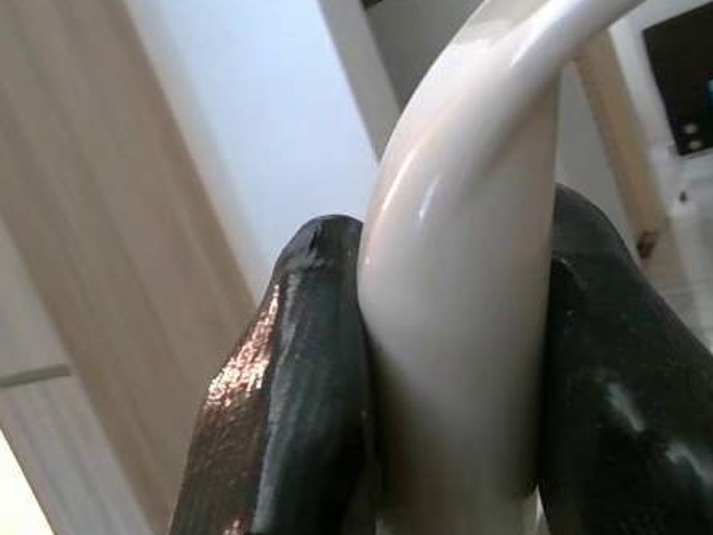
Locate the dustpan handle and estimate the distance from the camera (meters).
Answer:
(463, 265), 0.062 meters

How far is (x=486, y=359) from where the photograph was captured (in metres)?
0.066

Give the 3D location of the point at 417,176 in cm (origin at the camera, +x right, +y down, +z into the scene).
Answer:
(0.6, -0.9, 6.2)

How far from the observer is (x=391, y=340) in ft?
0.216

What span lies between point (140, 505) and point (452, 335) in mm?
1168

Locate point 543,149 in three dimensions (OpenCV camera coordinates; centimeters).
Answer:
(1.8, -1.1, 6.2)

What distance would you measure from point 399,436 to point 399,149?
1.22 inches

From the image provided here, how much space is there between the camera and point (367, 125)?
1.090m

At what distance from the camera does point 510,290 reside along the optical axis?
0.208 feet

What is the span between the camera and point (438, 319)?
64mm

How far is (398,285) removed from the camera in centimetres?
6.4

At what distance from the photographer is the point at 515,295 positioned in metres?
0.064

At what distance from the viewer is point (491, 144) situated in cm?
6.0
